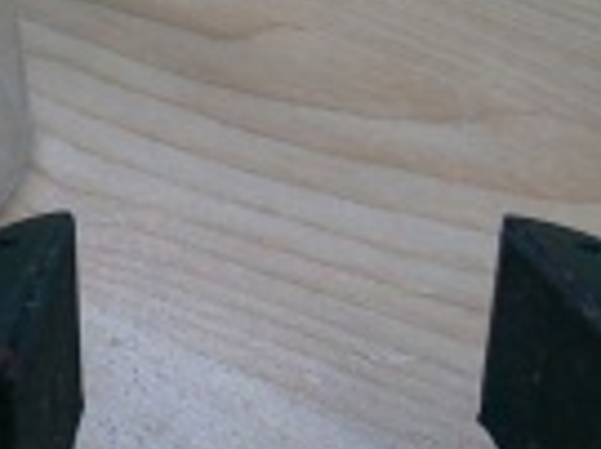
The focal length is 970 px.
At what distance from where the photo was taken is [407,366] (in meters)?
0.16

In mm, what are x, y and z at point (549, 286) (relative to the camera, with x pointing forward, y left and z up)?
(92, -23, -6)

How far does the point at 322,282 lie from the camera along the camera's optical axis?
0.17 meters

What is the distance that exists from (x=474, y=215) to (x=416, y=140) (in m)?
0.02

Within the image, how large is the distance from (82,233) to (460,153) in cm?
7.4

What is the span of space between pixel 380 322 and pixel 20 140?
2.81 inches

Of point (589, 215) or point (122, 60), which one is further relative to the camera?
point (122, 60)

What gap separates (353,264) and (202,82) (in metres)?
0.06

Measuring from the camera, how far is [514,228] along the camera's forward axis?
0.336 feet

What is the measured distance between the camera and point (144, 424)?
14.5cm

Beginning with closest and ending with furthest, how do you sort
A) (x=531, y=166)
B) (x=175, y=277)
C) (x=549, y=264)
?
(x=549, y=264) → (x=175, y=277) → (x=531, y=166)

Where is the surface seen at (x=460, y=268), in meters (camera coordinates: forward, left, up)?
(0.172, -0.027, -0.008)

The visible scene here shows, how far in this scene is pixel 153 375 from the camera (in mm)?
152

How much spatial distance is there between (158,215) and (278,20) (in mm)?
64

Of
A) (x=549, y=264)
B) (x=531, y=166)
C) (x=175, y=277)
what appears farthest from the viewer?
(x=531, y=166)

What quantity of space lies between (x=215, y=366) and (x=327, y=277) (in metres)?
0.03

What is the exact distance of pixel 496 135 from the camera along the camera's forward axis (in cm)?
19.6

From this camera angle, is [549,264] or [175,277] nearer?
[549,264]

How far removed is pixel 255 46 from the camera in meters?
0.21

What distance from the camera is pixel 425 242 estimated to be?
0.575 ft

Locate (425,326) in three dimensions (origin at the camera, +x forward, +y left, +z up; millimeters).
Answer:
(163, -20, -17)

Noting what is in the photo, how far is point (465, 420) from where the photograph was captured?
151 millimetres
